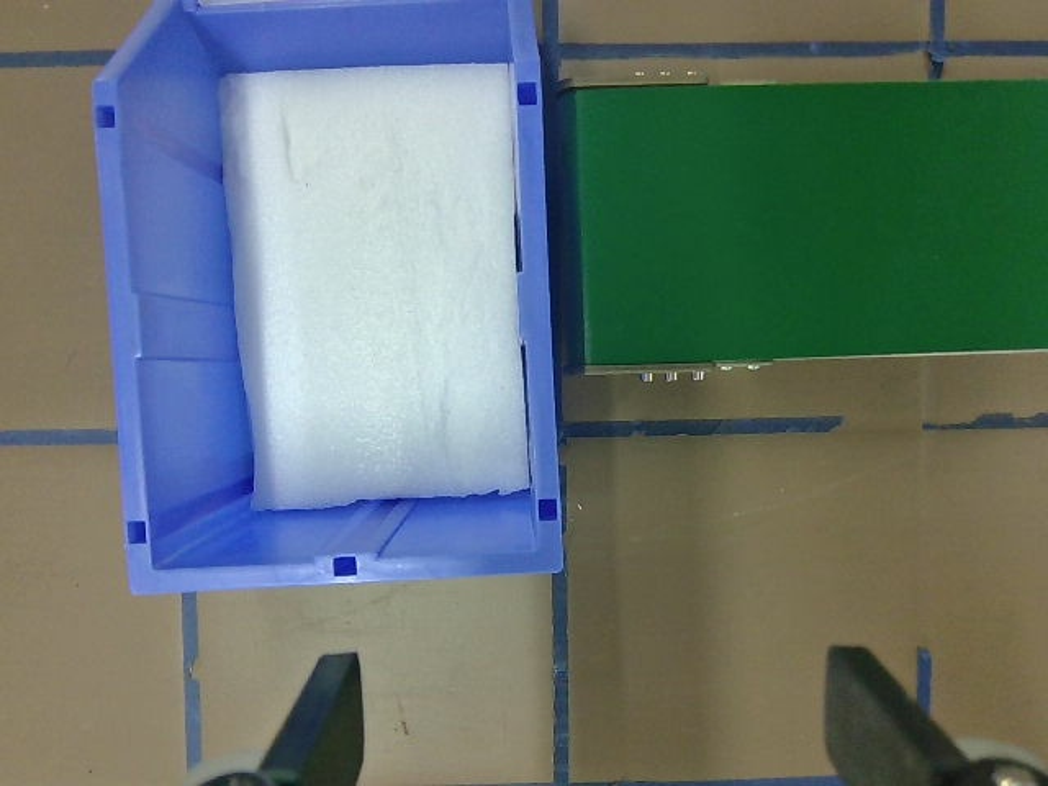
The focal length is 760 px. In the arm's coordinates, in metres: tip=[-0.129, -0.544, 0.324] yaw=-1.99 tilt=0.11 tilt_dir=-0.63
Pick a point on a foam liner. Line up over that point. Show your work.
Foam liner: at (377, 279)
Where the gripper would land: (550, 519)
Gap right in the picture ≈ -0.096 m
Gap up in the picture ≈ 0.128 m
Picture right, in the arm's axes = (cos(yaw), sin(yaw)) = (cos(-1.99), sin(-1.99)) = (-0.407, -0.913)
Picture up, in the arm's axes = (-sin(yaw), cos(yaw)) = (0.913, -0.407)
Move = gap right * picture right + gap up * picture up = -0.096 * (-0.407, -0.913) + 0.128 * (0.913, -0.407) = (0.156, 0.036) m
New position = tip + move = (-0.129, -0.544) + (0.156, 0.036) = (0.027, -0.508) m
Distance to move = sqrt(0.156^2 + 0.036^2) = 0.160 m
Lined up to begin with (within 0.02 m)? 0.160 >= 0.02, so no
